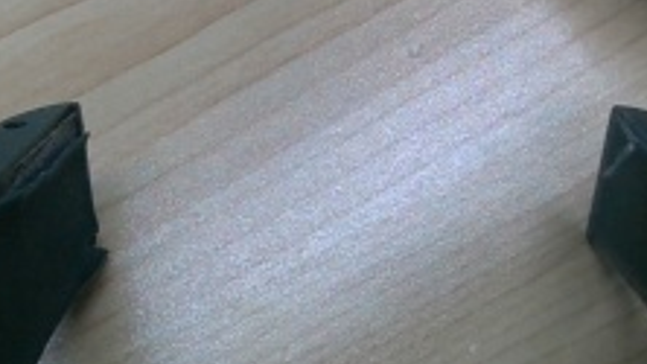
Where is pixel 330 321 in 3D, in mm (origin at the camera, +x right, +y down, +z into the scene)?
(1, 22, 100)

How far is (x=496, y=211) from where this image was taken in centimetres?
10.8

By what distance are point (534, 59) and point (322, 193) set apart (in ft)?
0.159

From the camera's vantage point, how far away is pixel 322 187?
0.108 m

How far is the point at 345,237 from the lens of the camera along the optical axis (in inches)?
4.12

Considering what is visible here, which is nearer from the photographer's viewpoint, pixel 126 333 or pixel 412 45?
pixel 126 333

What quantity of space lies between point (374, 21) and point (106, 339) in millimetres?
74

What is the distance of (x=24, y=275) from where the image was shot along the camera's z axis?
2.91 inches

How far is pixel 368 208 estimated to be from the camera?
10.7 cm

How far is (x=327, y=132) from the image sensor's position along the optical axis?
0.111 meters

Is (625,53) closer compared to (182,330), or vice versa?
(182,330)

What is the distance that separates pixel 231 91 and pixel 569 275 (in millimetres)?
65

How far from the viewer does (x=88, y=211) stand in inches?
3.62

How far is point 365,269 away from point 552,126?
4.3cm

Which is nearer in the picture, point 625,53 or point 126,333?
point 126,333

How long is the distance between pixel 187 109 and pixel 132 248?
0.087 ft

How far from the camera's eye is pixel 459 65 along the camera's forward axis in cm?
11.8

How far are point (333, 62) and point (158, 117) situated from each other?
0.109ft

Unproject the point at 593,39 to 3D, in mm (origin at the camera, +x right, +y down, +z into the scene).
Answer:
(52, -27, 121)

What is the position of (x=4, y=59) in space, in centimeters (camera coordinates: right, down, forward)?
(-5.9, -2.3, 11.4)

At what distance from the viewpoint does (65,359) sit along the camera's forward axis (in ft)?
0.313
